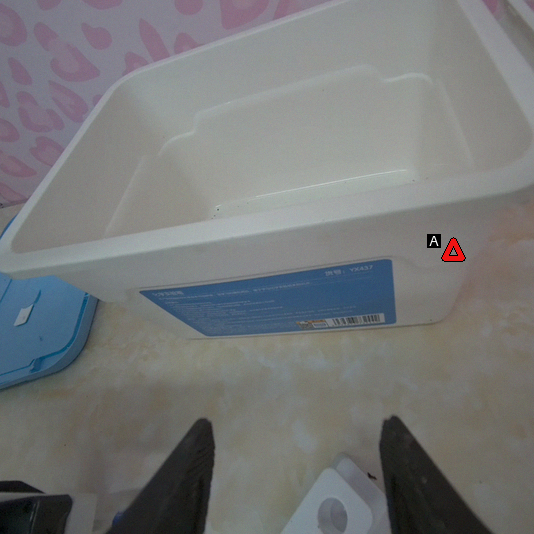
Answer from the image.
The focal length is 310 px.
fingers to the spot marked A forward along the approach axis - 8.8 centimetres.
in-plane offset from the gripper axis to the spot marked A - 8.7 centimetres to the right, then 1.7 centimetres up.
